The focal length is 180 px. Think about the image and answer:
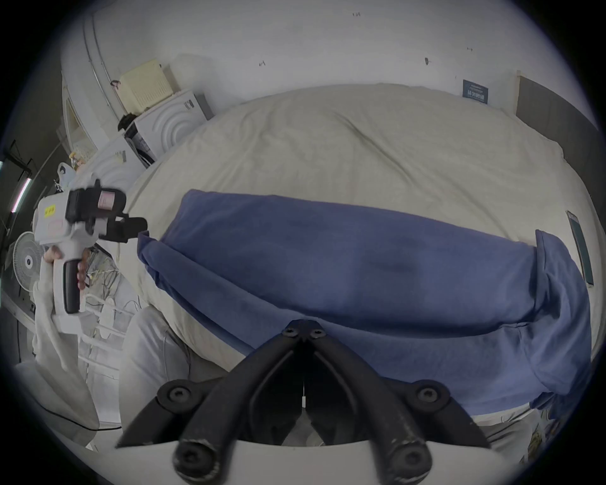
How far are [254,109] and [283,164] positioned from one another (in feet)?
2.00

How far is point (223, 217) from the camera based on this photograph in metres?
0.21

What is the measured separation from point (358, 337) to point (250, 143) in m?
0.42

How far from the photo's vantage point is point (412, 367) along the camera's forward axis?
0.288 ft

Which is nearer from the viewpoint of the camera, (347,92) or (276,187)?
(276,187)

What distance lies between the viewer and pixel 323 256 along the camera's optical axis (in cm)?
15.0

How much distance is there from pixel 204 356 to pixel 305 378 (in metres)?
0.17

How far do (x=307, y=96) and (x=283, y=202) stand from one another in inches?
26.25

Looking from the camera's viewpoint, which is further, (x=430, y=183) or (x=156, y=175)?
(x=156, y=175)

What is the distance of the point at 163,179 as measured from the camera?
0.44 m

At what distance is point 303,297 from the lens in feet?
0.45

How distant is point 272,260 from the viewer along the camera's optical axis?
0.526 feet

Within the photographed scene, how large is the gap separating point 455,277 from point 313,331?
0.12 meters

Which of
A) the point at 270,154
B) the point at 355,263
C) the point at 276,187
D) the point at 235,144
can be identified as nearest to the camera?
the point at 355,263

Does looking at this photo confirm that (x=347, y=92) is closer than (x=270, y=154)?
No

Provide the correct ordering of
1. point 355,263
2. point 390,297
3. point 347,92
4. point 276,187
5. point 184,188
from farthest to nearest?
point 347,92 > point 184,188 > point 276,187 > point 355,263 > point 390,297

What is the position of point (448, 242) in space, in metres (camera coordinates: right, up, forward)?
(0.129, 0.000, 0.126)

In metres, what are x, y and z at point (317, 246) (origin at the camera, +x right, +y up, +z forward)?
(0.013, -0.003, 0.157)

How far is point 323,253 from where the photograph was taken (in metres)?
0.15

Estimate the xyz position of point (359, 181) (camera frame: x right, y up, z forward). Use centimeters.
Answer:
(7.0, 7.6, 20.8)

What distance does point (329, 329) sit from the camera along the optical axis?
0.11 m

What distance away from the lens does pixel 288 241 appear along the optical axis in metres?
0.17

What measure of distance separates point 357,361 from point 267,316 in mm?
80
